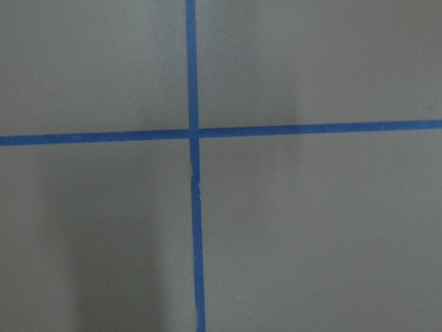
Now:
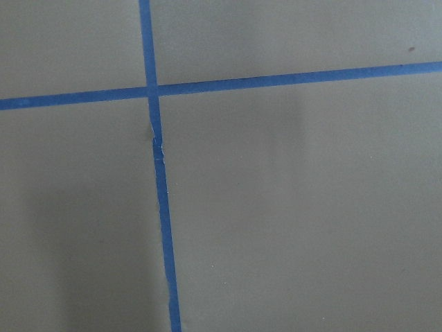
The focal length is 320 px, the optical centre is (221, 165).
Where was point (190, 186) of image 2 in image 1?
[222, 221]
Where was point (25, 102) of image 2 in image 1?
[79, 138]
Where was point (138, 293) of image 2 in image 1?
[169, 320]
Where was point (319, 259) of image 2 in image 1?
[339, 297]
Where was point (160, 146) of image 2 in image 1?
[197, 184]
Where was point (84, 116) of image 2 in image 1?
[131, 152]
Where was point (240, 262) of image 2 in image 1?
[265, 296]
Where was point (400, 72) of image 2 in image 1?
[419, 128]
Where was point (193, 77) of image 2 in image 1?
[231, 123]
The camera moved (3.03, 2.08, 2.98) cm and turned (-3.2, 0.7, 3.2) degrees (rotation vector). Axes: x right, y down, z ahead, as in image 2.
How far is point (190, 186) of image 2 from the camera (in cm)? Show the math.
Same point in image 1: (222, 221)
Lens distortion: small
With the camera's turn undone = (222, 221) rotated by (3.2, -0.7, -3.2) degrees = (221, 203)
Parallax in x = 221 - 190 = 31 px
Pixels from centre = 221 - 221 = 0 px
Depth = (focal length * move right - pixels from centre * move ahead) / parallax = (320 * 3.03 - 0 * 2.98) / 31 = (969.6 - 0) / 31 = 969.6 / 31 = 31.3 cm
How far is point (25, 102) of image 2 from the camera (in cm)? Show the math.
Same point in image 1: (79, 138)
Lens distortion: small
With the camera's turn undone = (79, 138) rotated by (3.2, -0.7, -3.2) degrees = (72, 128)
Parallax in x = 72 - 25 = 47 px
Pixels from centre = 72 - 221 = -149 px
Depth = (focal length * move right - pixels from centre * move ahead) / parallax = (320 * 3.03 - (-149) * 2.98) / 47 = (969.6 - (-444.02)) / 47 = 1413.62 / 47 = 30.1 cm
